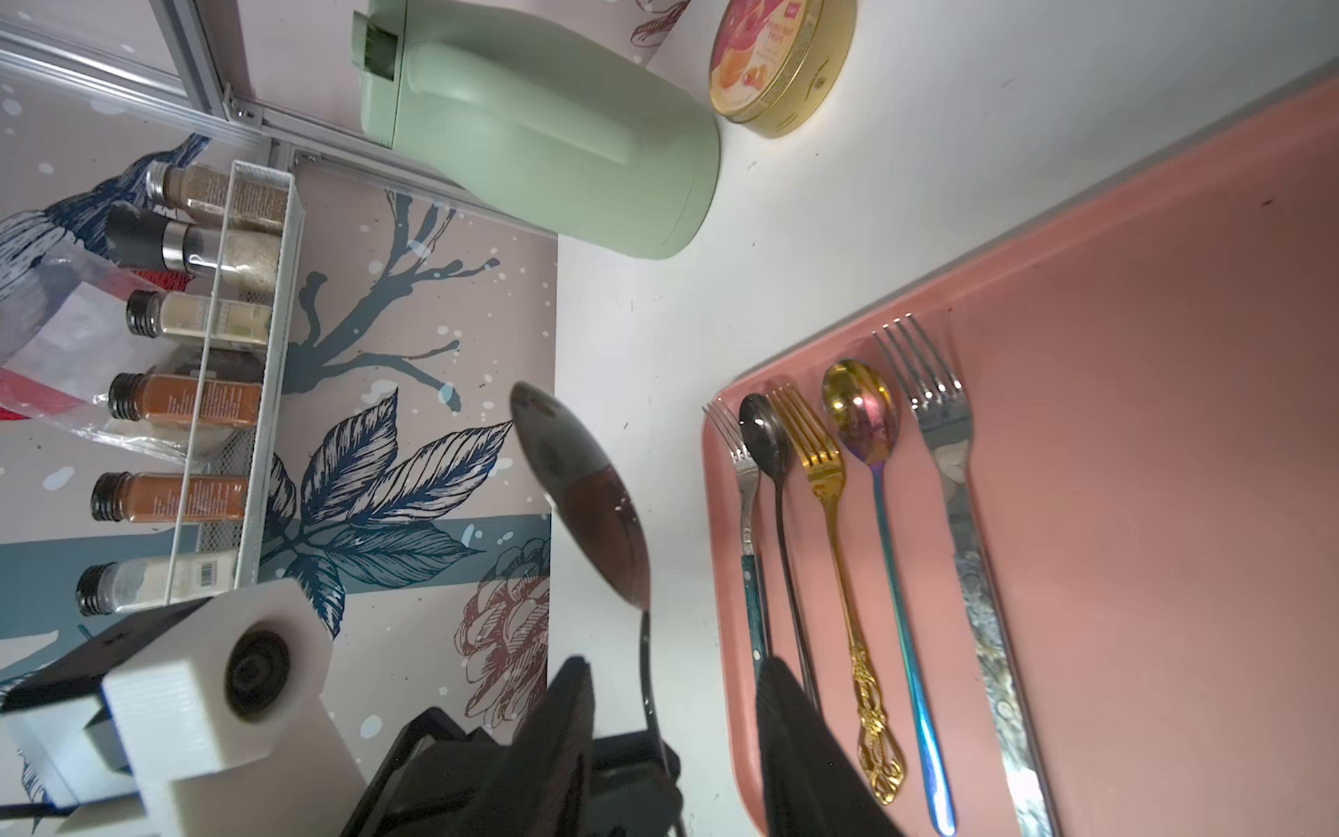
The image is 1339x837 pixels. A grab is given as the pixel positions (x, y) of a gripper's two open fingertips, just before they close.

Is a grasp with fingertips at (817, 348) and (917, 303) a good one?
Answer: No

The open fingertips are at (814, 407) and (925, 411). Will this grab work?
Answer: Yes

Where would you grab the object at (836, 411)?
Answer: [[823, 423], [913, 395]]

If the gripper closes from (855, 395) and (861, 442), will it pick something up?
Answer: No

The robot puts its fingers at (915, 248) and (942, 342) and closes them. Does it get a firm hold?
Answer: Yes

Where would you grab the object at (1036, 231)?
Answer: [[854, 308], [862, 349]]

